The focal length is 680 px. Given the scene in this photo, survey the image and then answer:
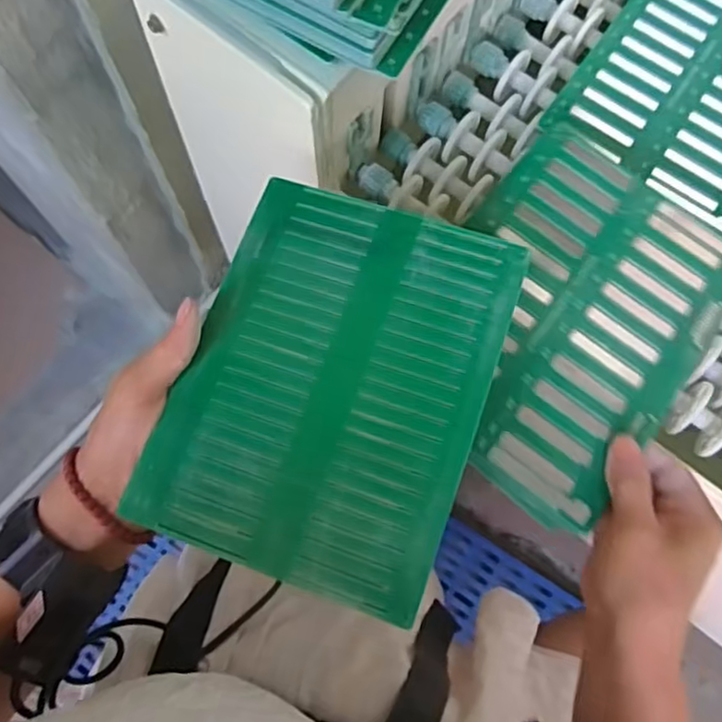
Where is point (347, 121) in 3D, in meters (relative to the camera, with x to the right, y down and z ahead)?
(-0.008, -0.152, 0.427)

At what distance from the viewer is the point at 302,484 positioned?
1.111ft

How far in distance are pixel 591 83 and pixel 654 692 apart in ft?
1.328

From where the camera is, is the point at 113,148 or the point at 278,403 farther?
the point at 113,148

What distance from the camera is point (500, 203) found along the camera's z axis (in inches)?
16.82

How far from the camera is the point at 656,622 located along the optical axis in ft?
1.146

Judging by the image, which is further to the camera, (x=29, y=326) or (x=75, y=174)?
(x=29, y=326)

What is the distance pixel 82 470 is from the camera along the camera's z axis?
377 mm

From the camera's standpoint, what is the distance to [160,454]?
1.142 feet

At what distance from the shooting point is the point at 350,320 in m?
0.364

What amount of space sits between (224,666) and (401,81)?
412 mm

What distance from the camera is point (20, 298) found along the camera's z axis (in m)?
2.016

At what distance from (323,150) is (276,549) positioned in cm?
25.0

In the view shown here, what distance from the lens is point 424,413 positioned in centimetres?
35.0

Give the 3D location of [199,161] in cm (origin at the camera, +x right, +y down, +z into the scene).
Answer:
(-14.3, -17.7, 59.9)

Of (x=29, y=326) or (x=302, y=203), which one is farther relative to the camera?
(x=29, y=326)

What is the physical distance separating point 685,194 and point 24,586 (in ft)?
1.609

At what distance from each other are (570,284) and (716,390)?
135 millimetres

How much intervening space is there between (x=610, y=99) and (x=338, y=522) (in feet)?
1.213

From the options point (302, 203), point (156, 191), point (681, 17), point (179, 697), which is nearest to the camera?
point (179, 697)

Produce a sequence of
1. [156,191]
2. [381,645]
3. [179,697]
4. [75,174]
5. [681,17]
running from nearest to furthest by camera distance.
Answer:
[179,697] → [381,645] → [681,17] → [75,174] → [156,191]

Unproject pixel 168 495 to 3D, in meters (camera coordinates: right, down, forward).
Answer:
(-0.097, 0.068, 0.342)

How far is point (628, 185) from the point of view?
432mm
